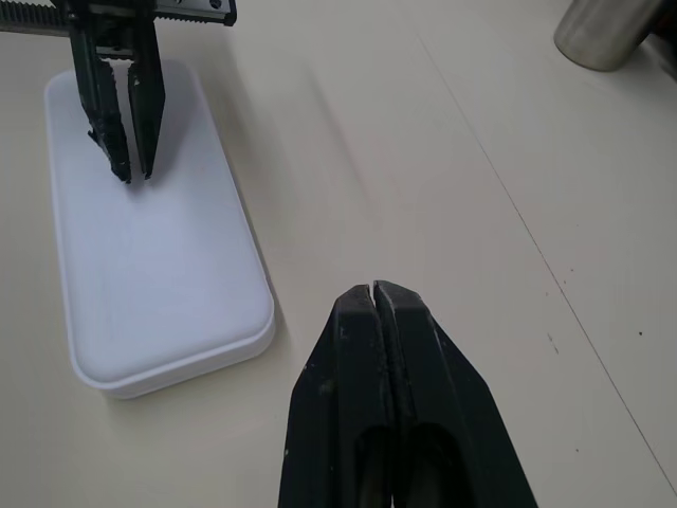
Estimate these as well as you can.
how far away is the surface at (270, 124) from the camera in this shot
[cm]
28.5 cm
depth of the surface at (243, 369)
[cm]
20.1 cm
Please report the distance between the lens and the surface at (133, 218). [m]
0.217 m
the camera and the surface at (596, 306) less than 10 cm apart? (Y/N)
N
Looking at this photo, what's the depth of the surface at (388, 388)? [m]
0.065 m
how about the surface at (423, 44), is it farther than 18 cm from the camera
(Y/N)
Y
